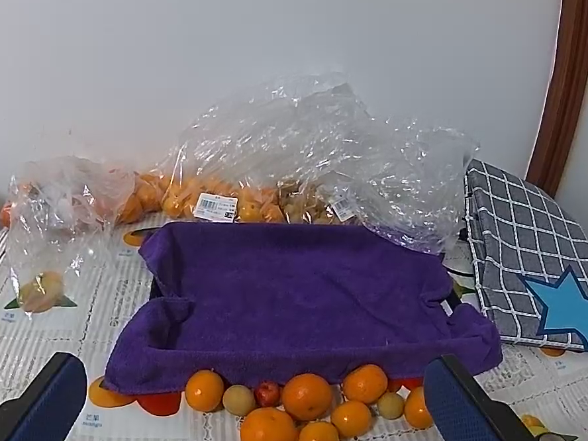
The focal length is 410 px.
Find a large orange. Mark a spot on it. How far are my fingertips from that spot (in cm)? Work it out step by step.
Where the fingertips would meet: pixel (255, 346), depth ≈ 13.1 cm
Large orange: pixel (308, 394), depth ≈ 30.9 cm
Forward = object depth − fingertip depth = 30.9 − 13.1 = 17.8 cm
Right of the fingertips ≈ 4.2 cm
Down from the fingertips ≈ 8.9 cm
Distance = √(forward² + right² + down²) = √(17.8² + 4.2² + 8.9²) = 20.3 cm
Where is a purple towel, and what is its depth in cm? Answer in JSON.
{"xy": [253, 302], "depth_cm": 43.5}
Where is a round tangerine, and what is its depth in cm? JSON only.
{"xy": [367, 383], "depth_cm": 32.2}
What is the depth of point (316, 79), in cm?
58.7
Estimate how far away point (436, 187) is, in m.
0.505
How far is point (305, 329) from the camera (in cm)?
40.7
